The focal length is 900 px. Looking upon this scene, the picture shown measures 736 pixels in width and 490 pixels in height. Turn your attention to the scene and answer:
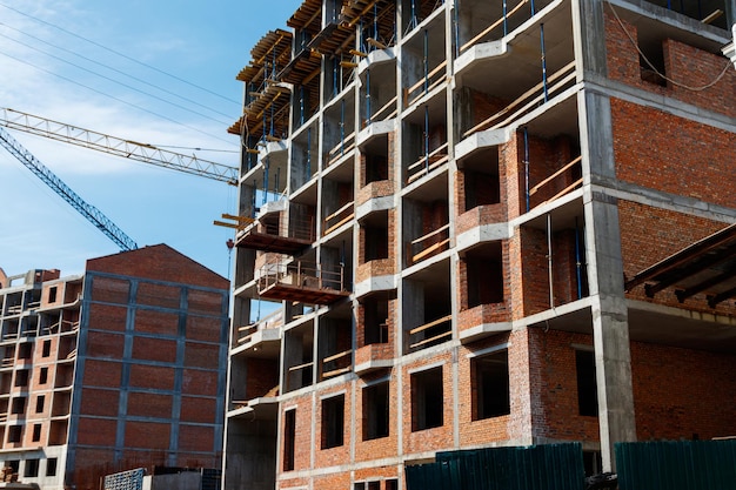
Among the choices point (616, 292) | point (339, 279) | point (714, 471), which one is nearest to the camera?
point (714, 471)

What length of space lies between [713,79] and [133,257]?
163ft

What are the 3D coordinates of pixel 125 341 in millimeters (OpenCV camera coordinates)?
(-17323, 6879, 64125)

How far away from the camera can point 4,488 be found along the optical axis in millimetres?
63875

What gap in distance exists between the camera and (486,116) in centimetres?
2791

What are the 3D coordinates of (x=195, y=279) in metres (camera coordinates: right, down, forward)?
(-13.07, 2.59, 68.19)

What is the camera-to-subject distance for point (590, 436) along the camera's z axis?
2261 centimetres

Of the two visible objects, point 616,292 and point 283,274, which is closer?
point 616,292

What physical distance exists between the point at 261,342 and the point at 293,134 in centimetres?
908

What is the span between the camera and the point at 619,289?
20953 millimetres

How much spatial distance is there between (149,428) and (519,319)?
46.3 metres

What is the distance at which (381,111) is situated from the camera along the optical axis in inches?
1276

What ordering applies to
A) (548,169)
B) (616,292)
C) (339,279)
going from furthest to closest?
(339,279), (548,169), (616,292)

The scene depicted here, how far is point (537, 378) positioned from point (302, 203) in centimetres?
1775

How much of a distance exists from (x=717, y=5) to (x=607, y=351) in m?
13.3

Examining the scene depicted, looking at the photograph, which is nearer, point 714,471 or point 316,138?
point 714,471

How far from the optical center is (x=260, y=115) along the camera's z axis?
42.4 metres

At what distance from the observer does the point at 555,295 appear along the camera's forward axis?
23.6 meters

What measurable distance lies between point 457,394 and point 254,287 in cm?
1754

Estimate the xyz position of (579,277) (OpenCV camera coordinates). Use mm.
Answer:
(5133, 801, 21859)

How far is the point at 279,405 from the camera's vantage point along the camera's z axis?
3488cm

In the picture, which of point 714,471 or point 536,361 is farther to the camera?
point 536,361

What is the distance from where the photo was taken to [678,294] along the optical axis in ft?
72.1
